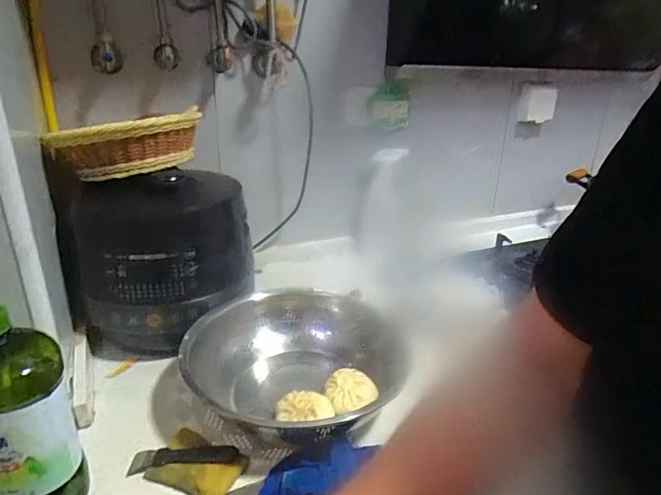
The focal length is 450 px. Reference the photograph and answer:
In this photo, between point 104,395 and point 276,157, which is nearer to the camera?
point 104,395

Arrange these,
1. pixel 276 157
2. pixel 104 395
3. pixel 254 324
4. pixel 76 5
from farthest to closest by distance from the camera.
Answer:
pixel 276 157 > pixel 76 5 > pixel 254 324 > pixel 104 395

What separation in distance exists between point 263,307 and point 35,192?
39.1 centimetres

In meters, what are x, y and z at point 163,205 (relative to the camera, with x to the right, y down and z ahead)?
(-0.255, -0.065, 0.691)

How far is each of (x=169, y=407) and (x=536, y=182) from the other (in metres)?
1.230

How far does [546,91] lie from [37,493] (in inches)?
54.66

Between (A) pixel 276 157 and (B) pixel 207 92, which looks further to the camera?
(A) pixel 276 157

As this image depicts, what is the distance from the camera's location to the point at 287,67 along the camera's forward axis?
889mm

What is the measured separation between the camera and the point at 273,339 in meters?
0.770

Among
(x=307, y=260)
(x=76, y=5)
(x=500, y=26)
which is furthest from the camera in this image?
(x=500, y=26)

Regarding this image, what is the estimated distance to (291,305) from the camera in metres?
0.787

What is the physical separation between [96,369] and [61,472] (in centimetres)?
27.5

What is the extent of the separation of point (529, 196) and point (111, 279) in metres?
1.218

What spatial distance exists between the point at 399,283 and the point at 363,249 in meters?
0.184

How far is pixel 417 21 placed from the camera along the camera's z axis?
1183 millimetres

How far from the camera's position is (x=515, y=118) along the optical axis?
1266 mm

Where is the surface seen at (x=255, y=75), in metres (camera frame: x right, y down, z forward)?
(-0.160, -0.367, 0.958)

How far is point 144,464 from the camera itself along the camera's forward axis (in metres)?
0.534

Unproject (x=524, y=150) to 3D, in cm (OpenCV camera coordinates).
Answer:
(57.6, -28.8, 133.8)

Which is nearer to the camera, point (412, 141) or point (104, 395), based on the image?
point (104, 395)

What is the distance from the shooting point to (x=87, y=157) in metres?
0.682

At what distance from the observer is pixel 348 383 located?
0.632m

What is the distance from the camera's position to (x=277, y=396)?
0.687 m
